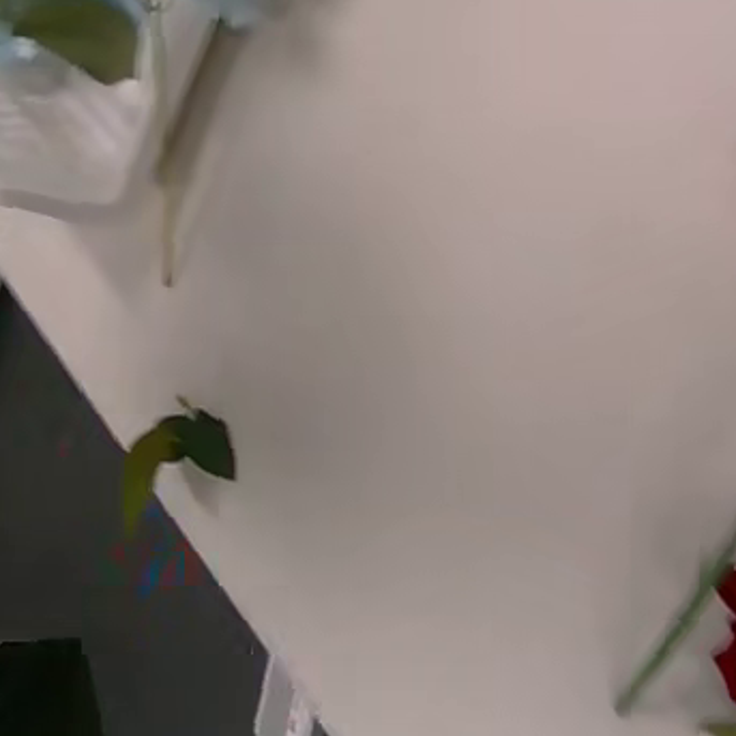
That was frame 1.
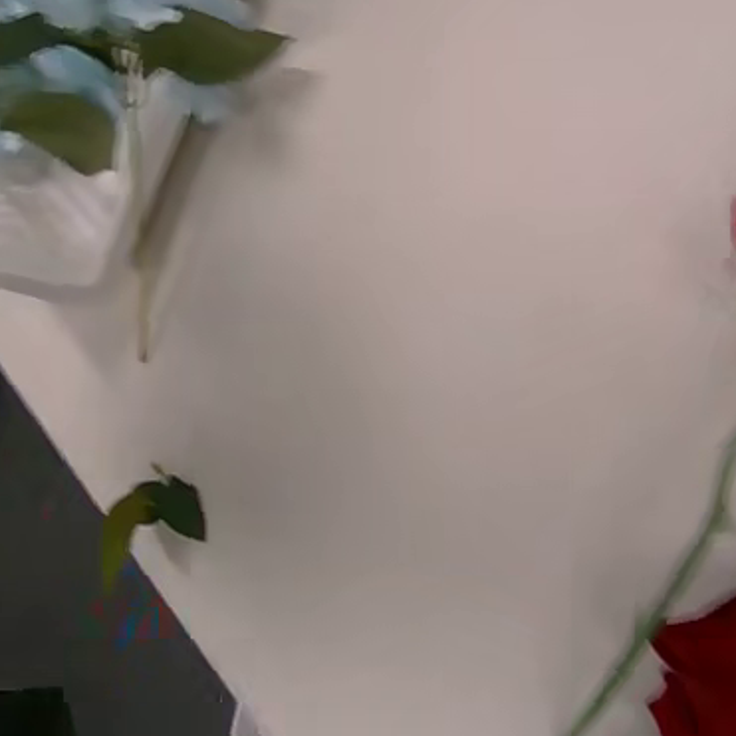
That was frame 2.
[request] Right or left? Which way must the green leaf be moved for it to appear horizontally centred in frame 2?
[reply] right
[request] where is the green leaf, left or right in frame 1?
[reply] left
